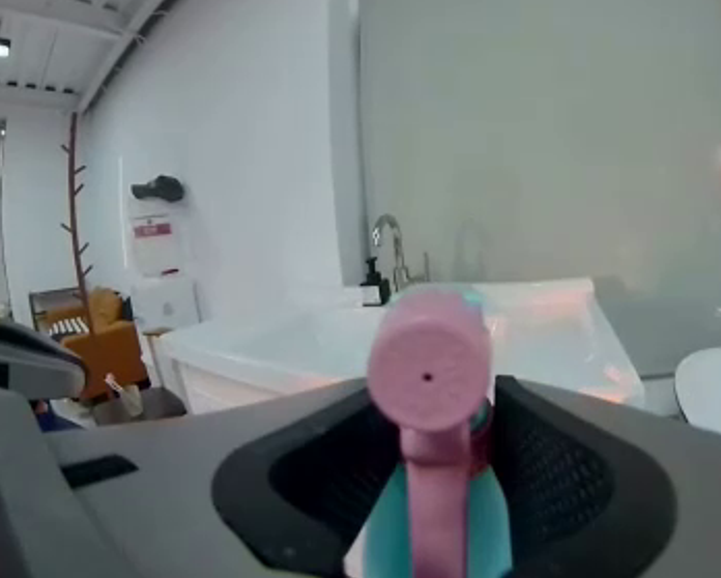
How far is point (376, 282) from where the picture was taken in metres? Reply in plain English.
Point (376, 282) sits about 0.905 m away.
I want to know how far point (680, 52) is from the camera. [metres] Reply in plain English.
Roughly 0.411 m.
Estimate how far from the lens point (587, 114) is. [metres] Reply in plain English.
Close to 0.634 m.
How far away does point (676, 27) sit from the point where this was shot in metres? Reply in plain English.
Depth: 0.391 m.
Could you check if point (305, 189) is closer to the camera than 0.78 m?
No.
